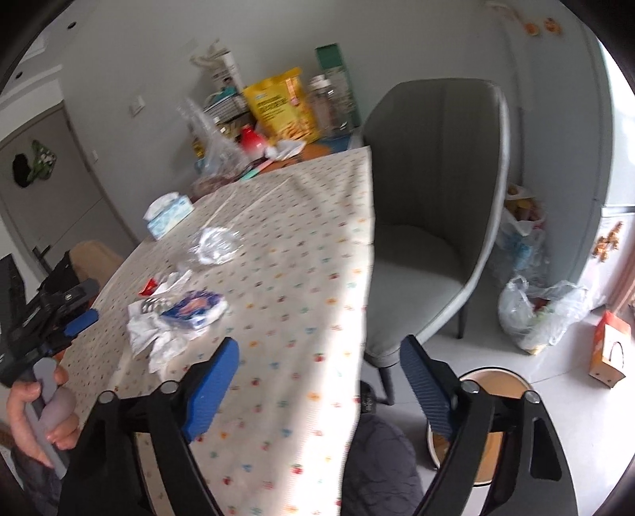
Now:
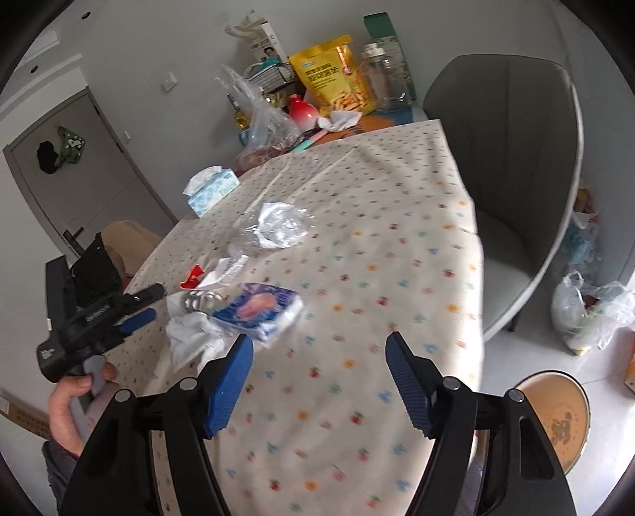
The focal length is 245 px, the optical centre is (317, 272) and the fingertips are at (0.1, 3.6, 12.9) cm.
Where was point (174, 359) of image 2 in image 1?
[133, 349]
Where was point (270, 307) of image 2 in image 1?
[202, 306]
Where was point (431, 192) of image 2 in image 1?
[338, 214]
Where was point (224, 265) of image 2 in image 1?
[173, 278]
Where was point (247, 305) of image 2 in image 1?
[186, 306]
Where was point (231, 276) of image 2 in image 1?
[178, 286]
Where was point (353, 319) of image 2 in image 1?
[259, 313]
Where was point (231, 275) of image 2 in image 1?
[179, 286]
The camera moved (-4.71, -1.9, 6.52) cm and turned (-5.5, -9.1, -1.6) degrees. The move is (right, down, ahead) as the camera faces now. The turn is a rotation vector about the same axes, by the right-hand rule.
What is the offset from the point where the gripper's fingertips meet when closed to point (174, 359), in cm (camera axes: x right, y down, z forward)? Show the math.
Match in image 1: (133, 349)
Lens distortion: too large to triangulate
Estimated depth ≈ 18.3 cm
Right of the camera ≈ -12.9 cm
Down from the camera ≈ 7.8 cm
From the fingertips = (right, down, depth) - fingertips = (-12.9, 7.8, 18.3) - (0.1, 3.6, 12.9) = (-13.0, 4.2, 5.4) cm
Between the fingers? no
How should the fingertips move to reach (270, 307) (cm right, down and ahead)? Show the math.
Match in image 1: (202, 306)
Lens distortion: too large to triangulate
Estimated depth ≈ 20.1 cm
Right of the camera = (x - centre x) · depth / focal length = (270 - 317) · 20.1 / 245 = -3.9 cm
Down from the camera = (y - centre y) · depth / focal length = (307 - 272) · 20.1 / 245 = 2.9 cm
From the fingertips = (right, down, depth) - fingertips = (-3.9, 2.9, 20.1) - (0.1, 3.6, 12.9) = (-4.0, -0.7, 7.2) cm
Between the fingers? no
